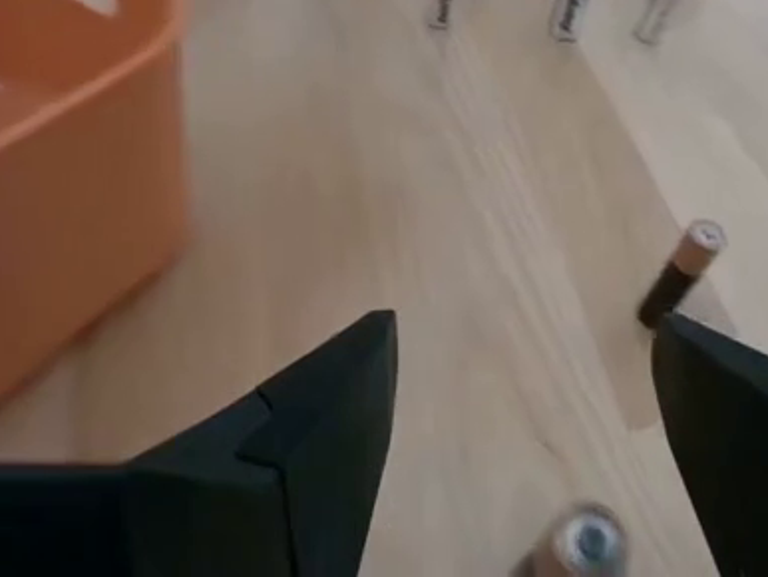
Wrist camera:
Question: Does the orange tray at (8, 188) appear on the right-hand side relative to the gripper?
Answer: no

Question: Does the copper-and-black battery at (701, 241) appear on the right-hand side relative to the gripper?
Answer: yes

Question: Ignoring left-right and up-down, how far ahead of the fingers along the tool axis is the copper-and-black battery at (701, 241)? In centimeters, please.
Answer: 6.2 cm forward.

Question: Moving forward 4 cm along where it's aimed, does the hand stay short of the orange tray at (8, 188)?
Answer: no

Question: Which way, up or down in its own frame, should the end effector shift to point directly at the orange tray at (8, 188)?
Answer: Up.

